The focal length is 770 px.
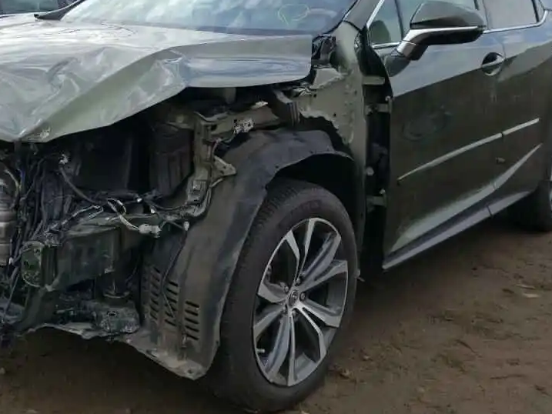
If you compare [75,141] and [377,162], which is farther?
[377,162]

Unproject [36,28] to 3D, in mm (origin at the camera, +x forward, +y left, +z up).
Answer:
(3418, 1094, 815)

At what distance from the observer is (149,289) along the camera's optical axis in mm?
2651

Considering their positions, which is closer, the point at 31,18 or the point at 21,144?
the point at 21,144

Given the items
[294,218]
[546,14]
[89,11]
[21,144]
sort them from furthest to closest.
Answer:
[546,14] → [89,11] → [294,218] → [21,144]

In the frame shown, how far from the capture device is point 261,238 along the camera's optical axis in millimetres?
2714

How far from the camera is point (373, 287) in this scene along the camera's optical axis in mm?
4287

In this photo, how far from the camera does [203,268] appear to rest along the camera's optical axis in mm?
2555

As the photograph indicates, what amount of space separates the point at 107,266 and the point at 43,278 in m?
0.23

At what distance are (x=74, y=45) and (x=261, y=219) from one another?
3.15ft

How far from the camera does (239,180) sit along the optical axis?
2.64m

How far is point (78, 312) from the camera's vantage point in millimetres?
2638

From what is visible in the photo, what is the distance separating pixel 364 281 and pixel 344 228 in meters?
0.85

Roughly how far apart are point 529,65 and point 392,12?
4.43 ft

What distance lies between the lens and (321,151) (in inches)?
117

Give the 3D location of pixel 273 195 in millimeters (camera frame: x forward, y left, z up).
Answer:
(2836, 10, 44)

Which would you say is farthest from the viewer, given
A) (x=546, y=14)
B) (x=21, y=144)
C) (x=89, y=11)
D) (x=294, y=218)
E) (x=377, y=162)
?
(x=546, y=14)

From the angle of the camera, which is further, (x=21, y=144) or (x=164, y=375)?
(x=164, y=375)

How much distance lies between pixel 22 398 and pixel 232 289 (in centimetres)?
101

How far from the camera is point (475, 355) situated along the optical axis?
363 centimetres

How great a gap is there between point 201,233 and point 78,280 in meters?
0.43

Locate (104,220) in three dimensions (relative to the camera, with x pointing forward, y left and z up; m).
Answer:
(2.52, 0.57, -0.05)

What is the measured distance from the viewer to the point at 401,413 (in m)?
3.10
